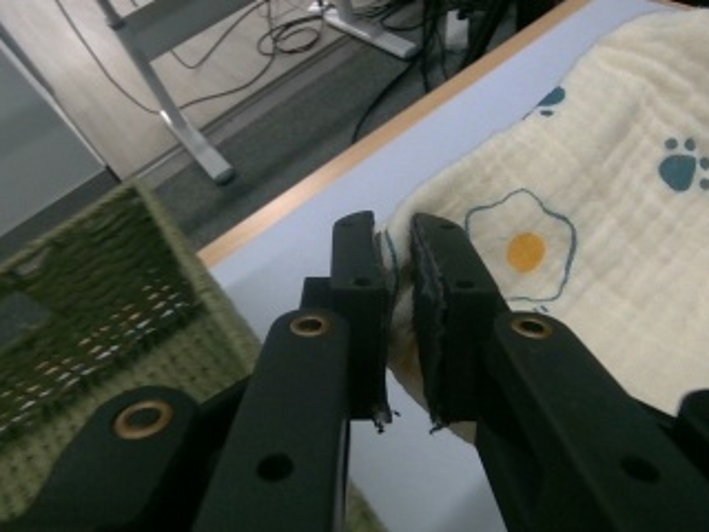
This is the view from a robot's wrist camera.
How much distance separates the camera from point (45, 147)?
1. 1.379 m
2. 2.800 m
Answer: 1
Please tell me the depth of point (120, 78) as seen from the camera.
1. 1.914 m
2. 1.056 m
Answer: 1
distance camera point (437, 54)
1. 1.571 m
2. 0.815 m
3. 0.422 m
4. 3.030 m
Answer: 1
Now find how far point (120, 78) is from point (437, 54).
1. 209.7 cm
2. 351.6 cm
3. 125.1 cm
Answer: 3
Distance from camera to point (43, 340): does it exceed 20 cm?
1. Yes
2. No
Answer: 1
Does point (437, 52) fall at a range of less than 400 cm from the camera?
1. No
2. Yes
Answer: 2
